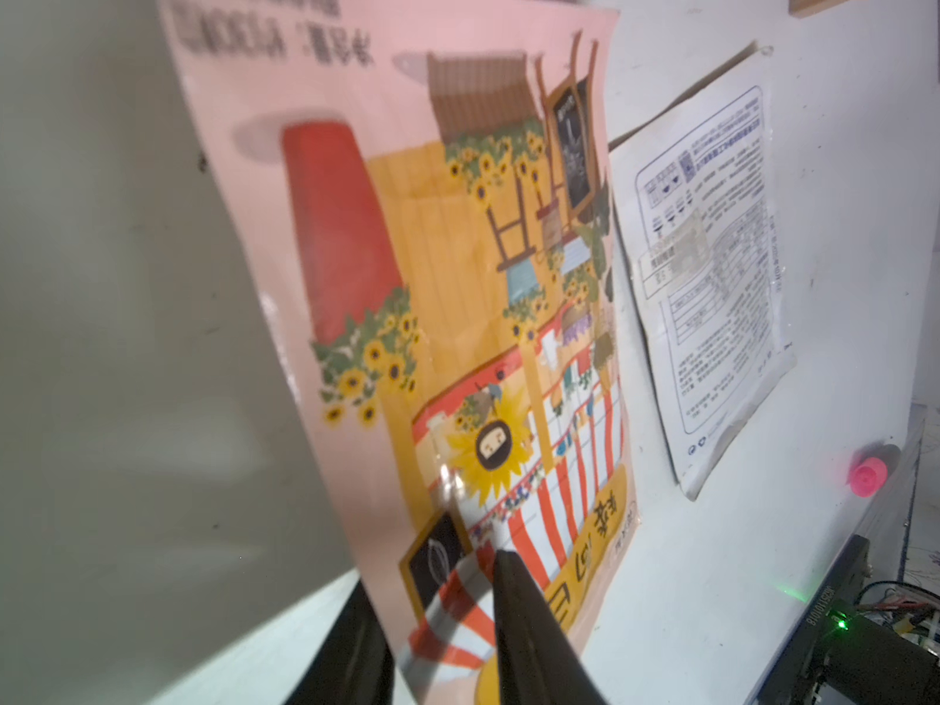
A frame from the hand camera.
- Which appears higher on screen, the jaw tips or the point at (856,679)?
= the jaw tips
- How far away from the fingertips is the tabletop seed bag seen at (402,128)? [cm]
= 9.0
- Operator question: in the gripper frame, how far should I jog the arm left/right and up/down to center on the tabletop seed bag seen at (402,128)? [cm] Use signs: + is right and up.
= [-0.8, 8.9]
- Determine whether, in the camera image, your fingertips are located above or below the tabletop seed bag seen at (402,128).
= below
